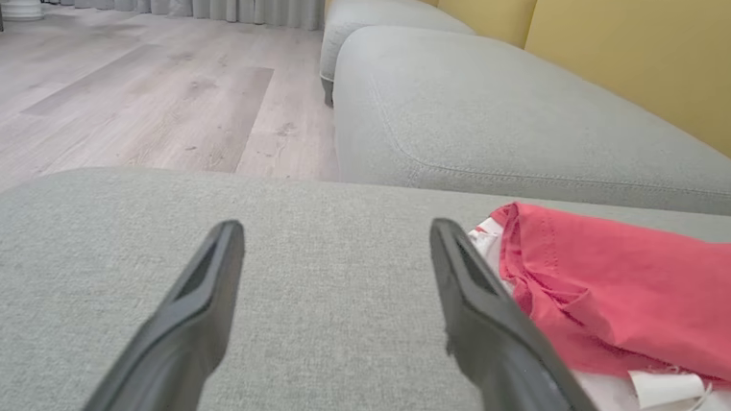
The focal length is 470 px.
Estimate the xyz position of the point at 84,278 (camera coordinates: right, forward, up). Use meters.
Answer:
(-0.160, 0.256, -0.041)

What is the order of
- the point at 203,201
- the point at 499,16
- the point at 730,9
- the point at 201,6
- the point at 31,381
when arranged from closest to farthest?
the point at 31,381 < the point at 203,201 < the point at 730,9 < the point at 499,16 < the point at 201,6

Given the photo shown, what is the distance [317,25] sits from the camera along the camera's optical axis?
3.406 m

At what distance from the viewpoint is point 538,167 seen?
1.955 feet

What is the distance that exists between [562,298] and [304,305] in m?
0.128

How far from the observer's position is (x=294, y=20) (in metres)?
3.411

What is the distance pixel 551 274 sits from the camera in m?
0.247

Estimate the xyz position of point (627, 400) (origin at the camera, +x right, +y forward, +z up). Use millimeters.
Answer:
(113, 208, -85)

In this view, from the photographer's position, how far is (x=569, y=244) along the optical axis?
0.253 metres

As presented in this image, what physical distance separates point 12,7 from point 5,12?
2.07 inches

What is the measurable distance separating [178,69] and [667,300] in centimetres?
215.9

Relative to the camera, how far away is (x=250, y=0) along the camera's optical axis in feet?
10.866

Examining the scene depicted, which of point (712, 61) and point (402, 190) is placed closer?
point (402, 190)

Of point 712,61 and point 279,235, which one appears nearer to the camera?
point 279,235

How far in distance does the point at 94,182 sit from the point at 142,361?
1.196 feet

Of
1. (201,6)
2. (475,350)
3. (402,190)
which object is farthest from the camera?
(201,6)

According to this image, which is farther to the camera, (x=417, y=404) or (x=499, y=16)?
(x=499, y=16)

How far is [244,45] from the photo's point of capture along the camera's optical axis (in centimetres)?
262.4

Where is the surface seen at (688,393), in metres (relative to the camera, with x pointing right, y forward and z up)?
(0.132, 0.196, -0.077)

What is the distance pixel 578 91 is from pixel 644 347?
795 mm

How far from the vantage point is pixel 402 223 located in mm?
350

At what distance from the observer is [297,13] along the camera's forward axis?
3394mm

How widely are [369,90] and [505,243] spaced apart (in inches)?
26.12
